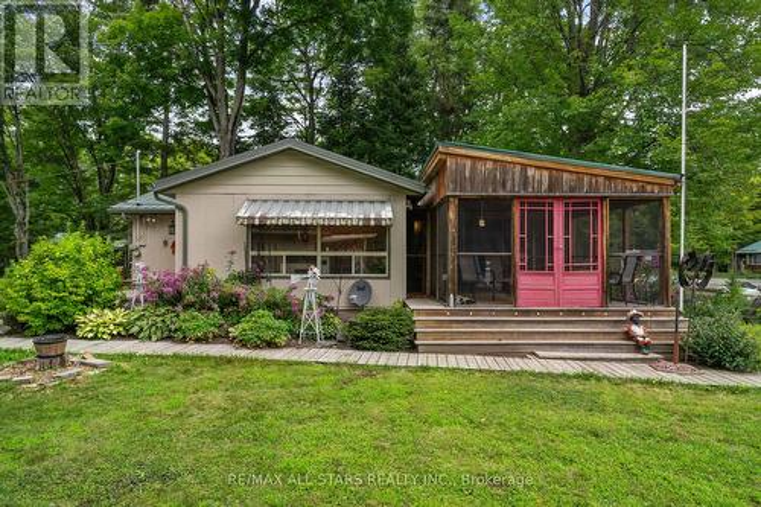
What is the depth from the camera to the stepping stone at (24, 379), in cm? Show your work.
Opposite edges: (11, 381), (33, 379)
Actual span across the line of sight ≈ 30.1 cm
Span in pixels = √((33 - 11)² + (381 - 379)²) = 22 px
Focal length ≈ 400 px
Distance from the camera = focal length · actual span / span in pixels = 400 · 30.1 / 22 = 547.3 cm
